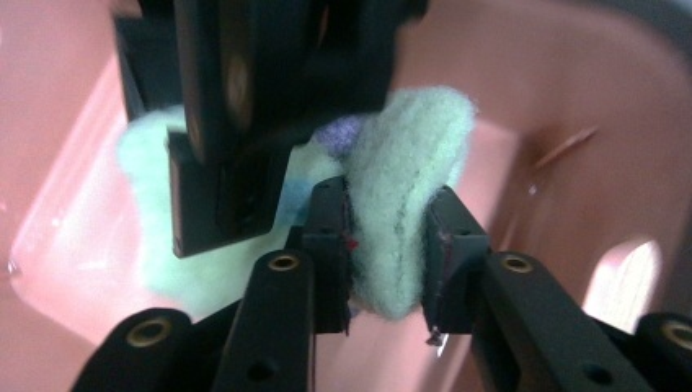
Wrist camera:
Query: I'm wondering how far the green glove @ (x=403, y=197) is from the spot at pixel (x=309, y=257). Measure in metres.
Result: 0.029 m
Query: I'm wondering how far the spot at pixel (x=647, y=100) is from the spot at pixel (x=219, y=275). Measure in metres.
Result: 0.128 m
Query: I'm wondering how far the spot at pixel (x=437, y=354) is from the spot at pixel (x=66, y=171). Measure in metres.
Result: 0.218 m
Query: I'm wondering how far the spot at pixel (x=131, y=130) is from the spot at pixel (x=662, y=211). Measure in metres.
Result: 0.151 m
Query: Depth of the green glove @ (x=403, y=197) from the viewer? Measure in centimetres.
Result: 8.8 cm
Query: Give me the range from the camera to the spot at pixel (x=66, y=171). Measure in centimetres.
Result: 19.7 cm
